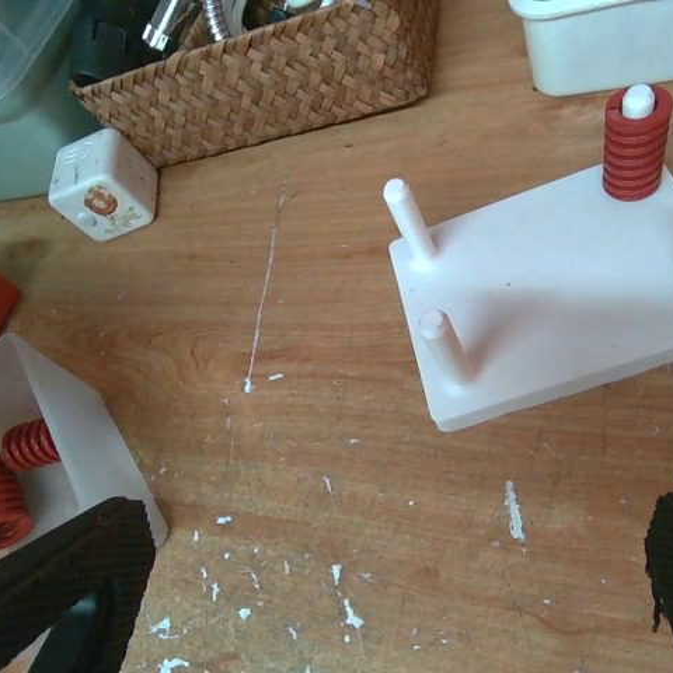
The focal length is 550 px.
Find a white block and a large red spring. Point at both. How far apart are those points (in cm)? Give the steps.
White block: pixel (104, 188), depth ~ 39.6 cm
Large red spring: pixel (633, 140), depth ~ 25.7 cm
Difference in the image plane ~ 32.6 cm
Depth difference = 39.6 - 25.7 = 13.9 cm
Distance = sqrt(difference in the image plane**2 + depth difference**2) = sqrt(32.6**2 + 13.9**2) = 35.4 cm
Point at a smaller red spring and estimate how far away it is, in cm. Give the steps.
Pixel: (28, 447)
Opposite edges: (21, 423), (33, 467)
Size in pixels = sqrt((33 - 21)**2 + (467 - 423)**2) = 46 px
True size ~ 2.7 cm
Depth = focal length * true size / size in pixels = 550 * 2.7 / 46 = 32.3 cm
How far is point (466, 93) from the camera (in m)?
0.392
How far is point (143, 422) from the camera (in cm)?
34.4
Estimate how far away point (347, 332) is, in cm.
32.7
